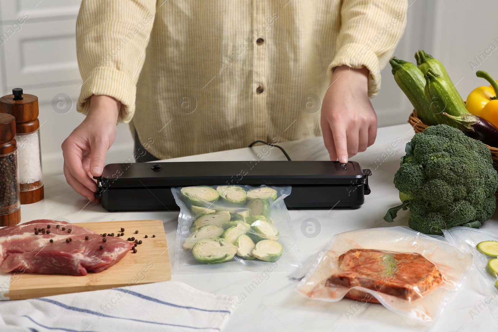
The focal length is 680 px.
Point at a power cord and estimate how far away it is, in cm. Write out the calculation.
Location: (274, 145)
Opposite edges: (252, 142), (290, 156)
Apparent size = √((290 − 252)² + (156 − 142)²) = 40 px
Actual size ≈ 7.3 cm
Distance from the camera = focal length × actual size / apparent size = 680 × 7.3 / 40 = 124.1 cm
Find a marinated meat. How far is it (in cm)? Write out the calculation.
Location: (385, 274)
Opposite edges: (331, 276), (442, 278)
Apparent size = √((442 − 331)² + (278 − 276)²) = 111 px
Actual size ≈ 13.9 cm
Distance from the camera = focal length × actual size / apparent size = 680 × 13.9 / 111 = 85.2 cm
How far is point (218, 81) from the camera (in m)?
1.318
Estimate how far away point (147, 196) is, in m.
1.047
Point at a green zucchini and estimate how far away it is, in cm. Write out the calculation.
Location: (414, 88)
Opposite edges: (395, 57), (433, 124)
Apparent size = √((433 − 395)² + (124 − 57)²) = 77 px
Actual size ≈ 13.6 cm
Distance from the camera = focal length × actual size / apparent size = 680 × 13.6 / 77 = 120.1 cm
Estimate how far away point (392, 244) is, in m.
0.935
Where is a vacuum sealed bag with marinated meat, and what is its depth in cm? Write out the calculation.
Location: (388, 271)
Opposite edges: (311, 269), (466, 273)
Apparent size = √((466 − 311)² + (273 − 269)²) = 155 px
Actual size ≈ 19.9 cm
Distance from the camera = focal length × actual size / apparent size = 680 × 19.9 / 155 = 87.3 cm
